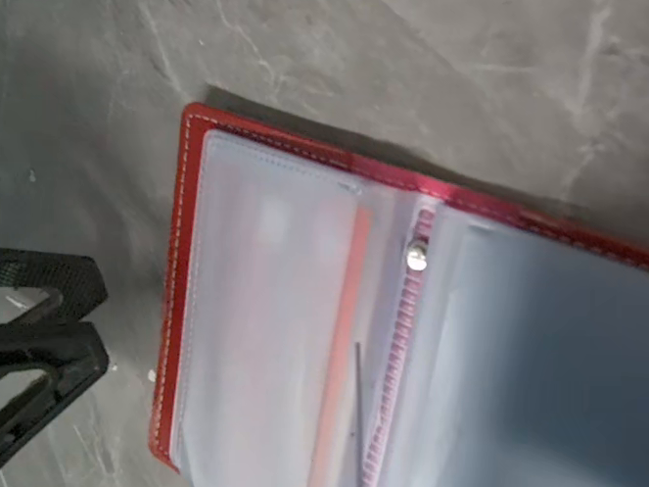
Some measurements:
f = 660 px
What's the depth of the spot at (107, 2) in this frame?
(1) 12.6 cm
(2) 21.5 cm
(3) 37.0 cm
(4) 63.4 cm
(2)
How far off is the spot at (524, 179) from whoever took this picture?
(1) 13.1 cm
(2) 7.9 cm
(1)
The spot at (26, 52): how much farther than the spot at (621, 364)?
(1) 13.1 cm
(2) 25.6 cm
(1)
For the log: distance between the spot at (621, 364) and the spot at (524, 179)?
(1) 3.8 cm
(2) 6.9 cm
(1)
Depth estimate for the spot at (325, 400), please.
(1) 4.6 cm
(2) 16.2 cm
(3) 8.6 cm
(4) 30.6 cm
(2)
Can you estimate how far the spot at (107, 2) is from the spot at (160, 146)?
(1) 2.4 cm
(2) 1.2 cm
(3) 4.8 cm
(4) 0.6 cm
(3)
